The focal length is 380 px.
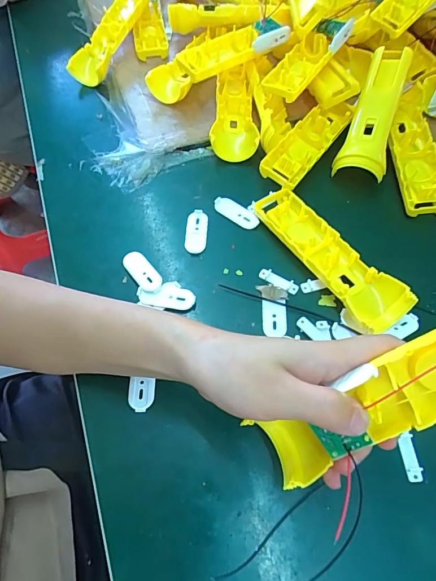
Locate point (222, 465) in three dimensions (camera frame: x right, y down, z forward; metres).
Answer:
(0.003, 0.127, 0.276)

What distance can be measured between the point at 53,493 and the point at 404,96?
1.785ft

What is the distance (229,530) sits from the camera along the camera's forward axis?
258mm

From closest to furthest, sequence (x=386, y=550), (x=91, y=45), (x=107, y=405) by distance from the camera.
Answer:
(x=386, y=550) → (x=107, y=405) → (x=91, y=45)

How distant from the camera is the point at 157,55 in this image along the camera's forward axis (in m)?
0.50

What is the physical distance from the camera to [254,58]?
438 millimetres

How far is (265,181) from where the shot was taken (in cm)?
39.1

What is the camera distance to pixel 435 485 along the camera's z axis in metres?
0.27

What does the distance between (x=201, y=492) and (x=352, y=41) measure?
509 mm

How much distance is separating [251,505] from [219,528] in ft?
0.09

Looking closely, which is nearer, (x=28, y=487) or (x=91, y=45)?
(x=28, y=487)

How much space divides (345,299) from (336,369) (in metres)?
0.12

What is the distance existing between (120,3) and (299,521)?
0.62 meters

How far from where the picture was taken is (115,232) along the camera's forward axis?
1.225ft

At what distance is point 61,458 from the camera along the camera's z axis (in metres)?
0.35

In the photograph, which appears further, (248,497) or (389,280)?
(389,280)

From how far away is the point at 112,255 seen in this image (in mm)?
362

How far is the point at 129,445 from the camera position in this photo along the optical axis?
282mm

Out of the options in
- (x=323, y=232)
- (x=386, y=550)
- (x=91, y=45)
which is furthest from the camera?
(x=91, y=45)

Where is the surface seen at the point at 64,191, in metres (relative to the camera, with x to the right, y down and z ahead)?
(-0.161, -0.104, 0.402)

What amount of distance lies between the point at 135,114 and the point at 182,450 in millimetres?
375

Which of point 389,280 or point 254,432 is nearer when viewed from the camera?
point 254,432

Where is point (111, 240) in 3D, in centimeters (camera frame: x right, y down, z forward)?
(-10.3, -4.9, 36.9)
